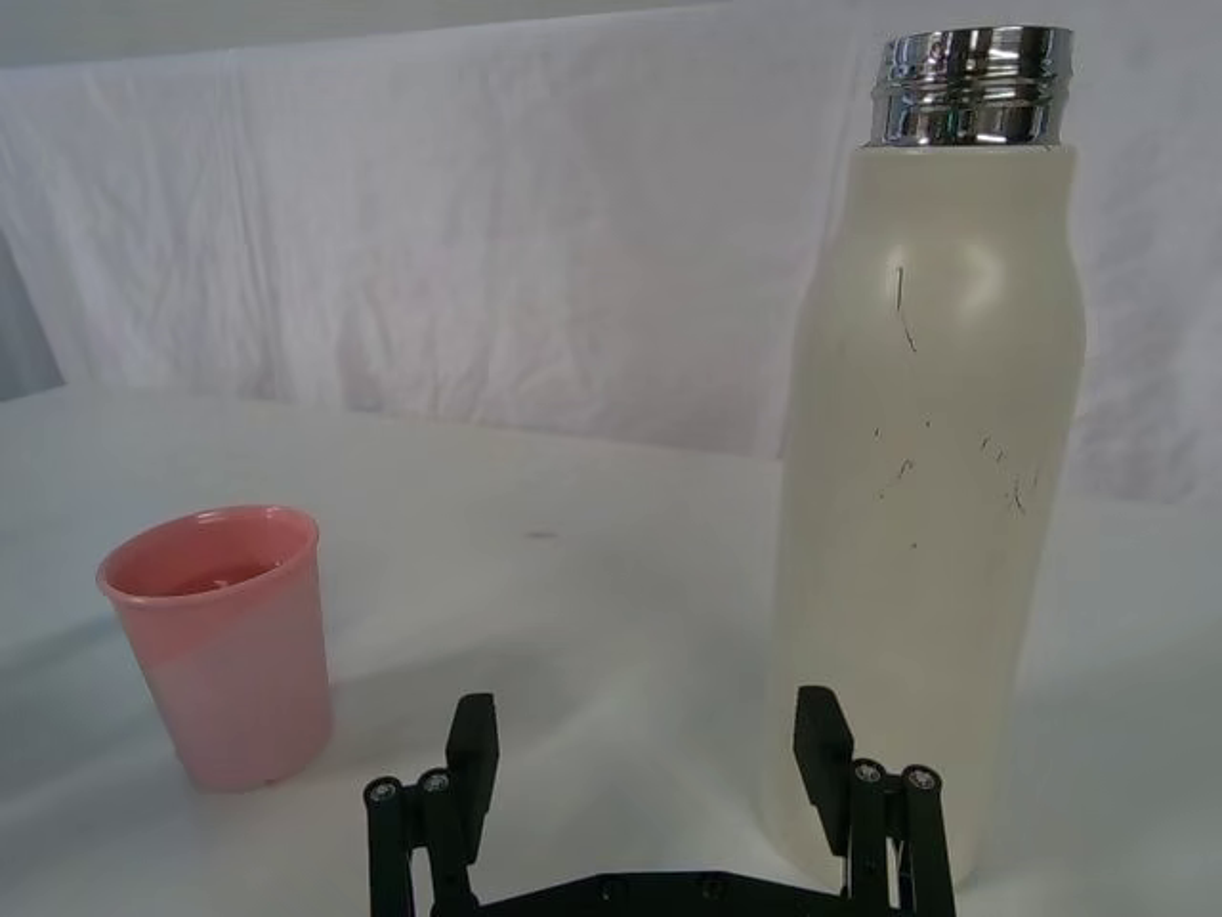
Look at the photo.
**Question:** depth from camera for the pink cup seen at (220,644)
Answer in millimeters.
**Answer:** 233 millimeters.

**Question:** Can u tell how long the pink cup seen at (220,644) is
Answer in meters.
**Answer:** 0.101 meters.

